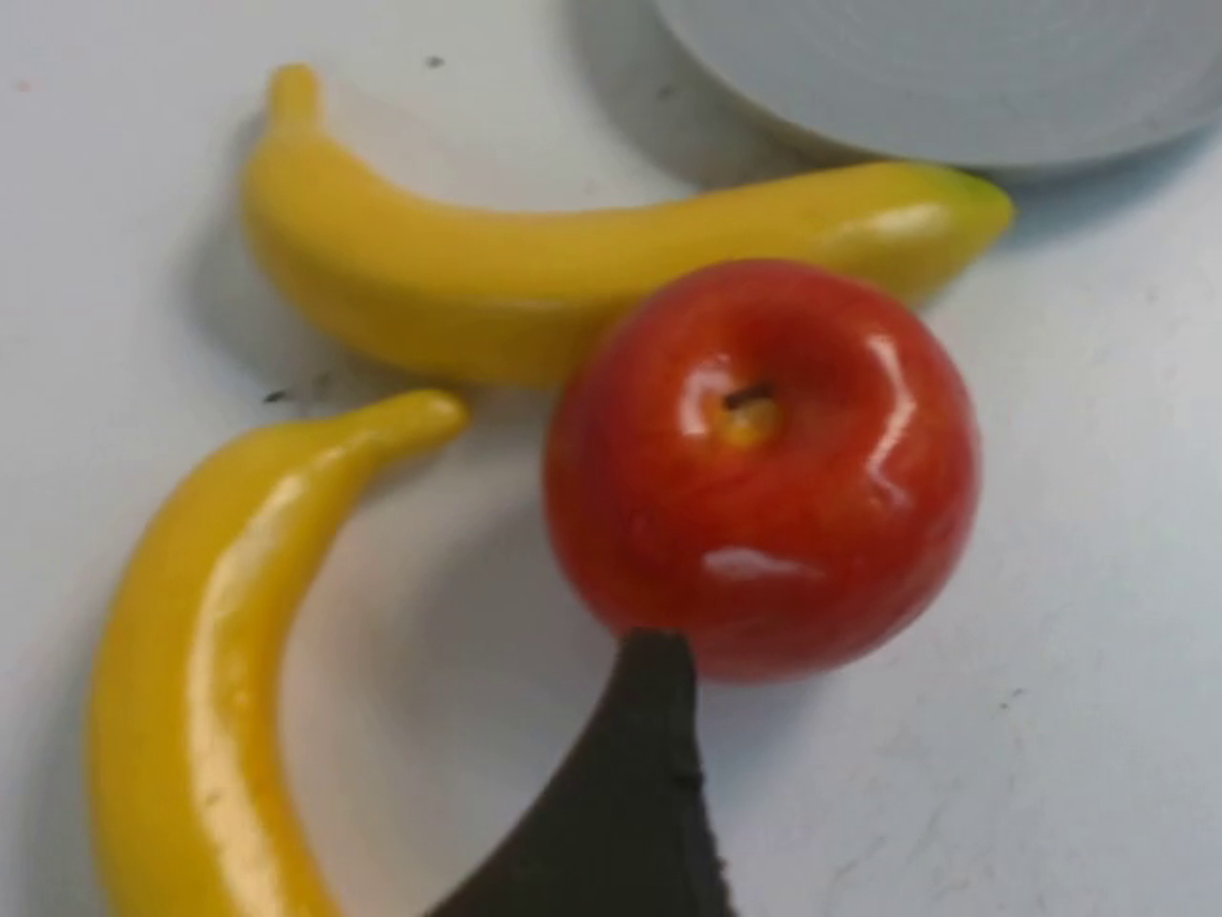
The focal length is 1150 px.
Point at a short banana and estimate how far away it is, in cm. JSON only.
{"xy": [468, 295], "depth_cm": 24.4}
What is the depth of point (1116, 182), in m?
0.283
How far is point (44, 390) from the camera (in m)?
0.287
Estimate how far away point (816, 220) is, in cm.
24.6
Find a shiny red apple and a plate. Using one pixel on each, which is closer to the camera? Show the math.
Shiny red apple: pixel (760, 476), depth ~ 18.5 cm
Plate: pixel (1037, 86), depth ~ 29.2 cm
Compare the depths: 18.5 < 29.2
Closer: shiny red apple
